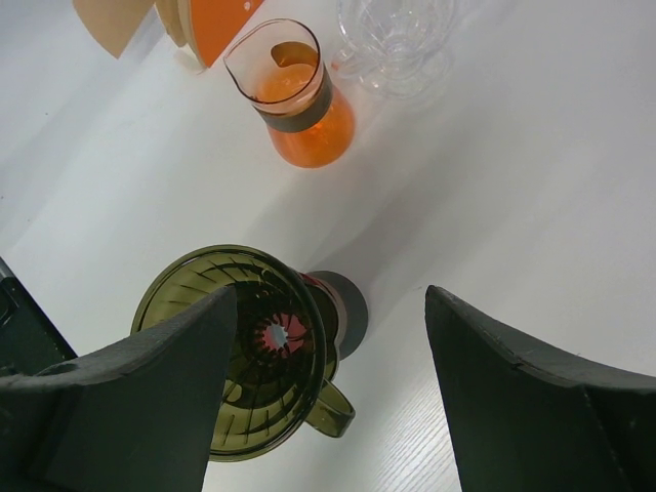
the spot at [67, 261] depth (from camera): 47 cm.
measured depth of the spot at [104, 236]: 46 cm.
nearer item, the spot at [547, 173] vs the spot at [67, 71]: The spot at [547, 173].
